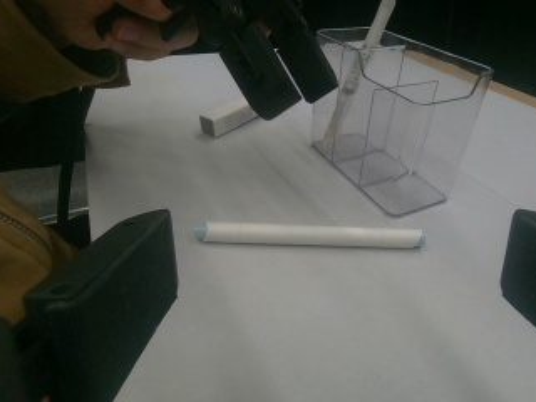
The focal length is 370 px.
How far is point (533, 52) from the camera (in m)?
1.499
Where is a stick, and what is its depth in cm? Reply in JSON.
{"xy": [310, 233], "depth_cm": 23.3}
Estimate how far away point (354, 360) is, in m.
0.174
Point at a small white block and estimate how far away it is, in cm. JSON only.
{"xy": [228, 118], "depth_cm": 35.4}
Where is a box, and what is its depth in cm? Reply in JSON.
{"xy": [397, 118], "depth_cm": 22.5}
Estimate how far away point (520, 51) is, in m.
1.506
